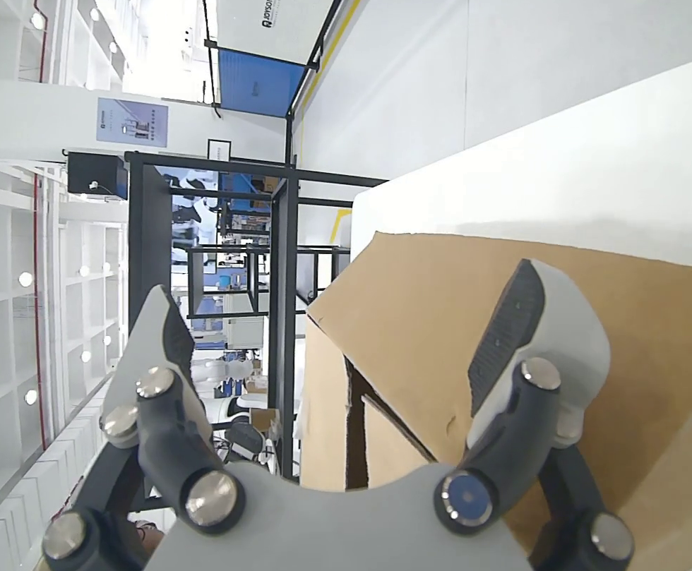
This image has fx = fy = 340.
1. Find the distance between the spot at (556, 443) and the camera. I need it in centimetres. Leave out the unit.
7.7
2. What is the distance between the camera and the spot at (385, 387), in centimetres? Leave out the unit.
17.4
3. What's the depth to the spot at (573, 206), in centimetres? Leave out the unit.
23.1
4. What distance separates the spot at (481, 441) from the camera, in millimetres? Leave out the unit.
71
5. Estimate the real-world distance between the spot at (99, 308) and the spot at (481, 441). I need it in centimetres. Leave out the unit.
617.6
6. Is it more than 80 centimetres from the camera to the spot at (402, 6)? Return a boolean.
true
